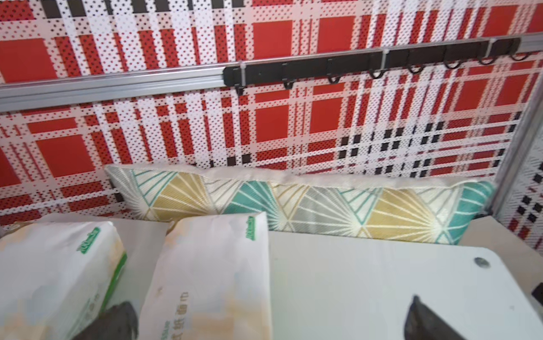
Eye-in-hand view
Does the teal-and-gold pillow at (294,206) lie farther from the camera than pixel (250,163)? No.
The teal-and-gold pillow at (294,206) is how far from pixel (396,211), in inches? Approx. 4.3 in.
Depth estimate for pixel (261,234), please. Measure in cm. Approx. 23.8 cm.
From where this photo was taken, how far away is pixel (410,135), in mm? Approx. 683 mm.
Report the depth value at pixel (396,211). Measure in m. Approx. 0.313 m.
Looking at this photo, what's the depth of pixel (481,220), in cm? Approx. 82.6 cm.
